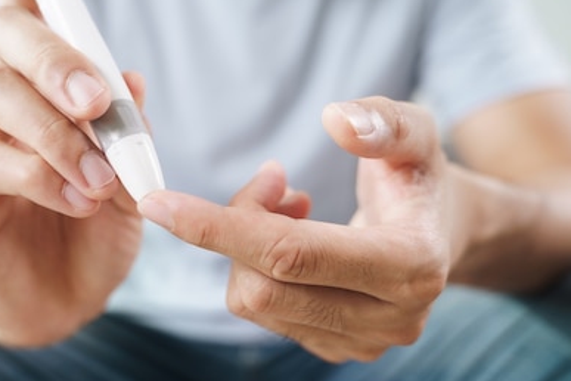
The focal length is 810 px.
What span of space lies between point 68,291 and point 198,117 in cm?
19

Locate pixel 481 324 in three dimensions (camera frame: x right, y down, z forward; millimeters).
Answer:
(125, 85, 520)

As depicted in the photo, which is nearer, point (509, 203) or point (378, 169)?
point (378, 169)

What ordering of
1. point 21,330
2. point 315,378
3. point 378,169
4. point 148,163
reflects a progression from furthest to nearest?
point 315,378 > point 21,330 > point 378,169 > point 148,163

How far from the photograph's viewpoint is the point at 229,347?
0.55m

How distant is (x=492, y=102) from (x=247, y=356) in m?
0.26

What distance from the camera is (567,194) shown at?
1.84 feet

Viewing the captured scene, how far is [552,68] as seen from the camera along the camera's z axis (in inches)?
24.7

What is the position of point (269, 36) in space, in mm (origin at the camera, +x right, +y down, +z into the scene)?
(-12, -113, 589)

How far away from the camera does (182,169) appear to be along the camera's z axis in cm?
53

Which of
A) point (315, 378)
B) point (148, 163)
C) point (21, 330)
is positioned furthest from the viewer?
point (315, 378)

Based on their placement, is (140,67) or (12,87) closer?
(12,87)

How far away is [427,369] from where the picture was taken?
0.51 metres

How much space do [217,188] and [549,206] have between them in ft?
0.70

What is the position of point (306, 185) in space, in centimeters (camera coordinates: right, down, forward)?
(1, 0, 52)

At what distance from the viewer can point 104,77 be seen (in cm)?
30

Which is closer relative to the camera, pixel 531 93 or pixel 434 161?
pixel 434 161

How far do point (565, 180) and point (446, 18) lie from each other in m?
0.15

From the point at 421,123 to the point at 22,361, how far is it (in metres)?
0.31

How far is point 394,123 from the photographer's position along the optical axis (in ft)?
1.00

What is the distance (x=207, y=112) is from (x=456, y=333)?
22 centimetres

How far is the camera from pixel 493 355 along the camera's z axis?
0.50 metres

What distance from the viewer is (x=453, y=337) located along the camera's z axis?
52cm
